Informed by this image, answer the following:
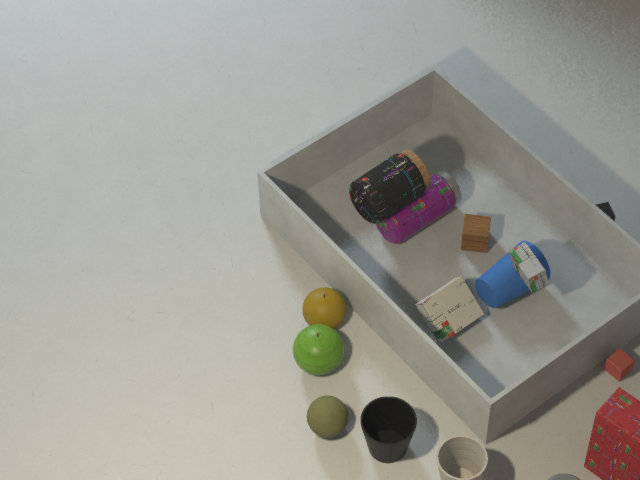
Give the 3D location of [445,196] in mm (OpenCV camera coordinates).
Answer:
(218, -76, 2809)

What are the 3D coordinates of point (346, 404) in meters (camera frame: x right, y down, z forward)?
(0.043, 0.267, 2.626)

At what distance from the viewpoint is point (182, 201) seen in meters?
2.892

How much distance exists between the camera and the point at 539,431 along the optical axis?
258.9 centimetres

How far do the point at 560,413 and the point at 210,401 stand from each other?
56.8cm

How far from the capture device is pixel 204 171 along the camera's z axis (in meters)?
2.934

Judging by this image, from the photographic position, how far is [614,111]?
118.41 inches

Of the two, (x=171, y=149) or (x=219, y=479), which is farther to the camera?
(x=171, y=149)

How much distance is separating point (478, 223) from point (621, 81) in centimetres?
48.1

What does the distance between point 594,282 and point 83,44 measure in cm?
109.8

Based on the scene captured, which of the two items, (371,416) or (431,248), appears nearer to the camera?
(371,416)

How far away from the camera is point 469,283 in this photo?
2.767 m

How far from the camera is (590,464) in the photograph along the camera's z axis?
2.529 metres

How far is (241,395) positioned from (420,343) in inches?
12.12

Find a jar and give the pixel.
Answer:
[422,209]

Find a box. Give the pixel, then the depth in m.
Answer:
(529, 267), 2.632 m

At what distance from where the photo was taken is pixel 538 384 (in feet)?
8.382

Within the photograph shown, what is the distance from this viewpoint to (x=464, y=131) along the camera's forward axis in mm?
2939

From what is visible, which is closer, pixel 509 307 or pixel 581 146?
pixel 509 307
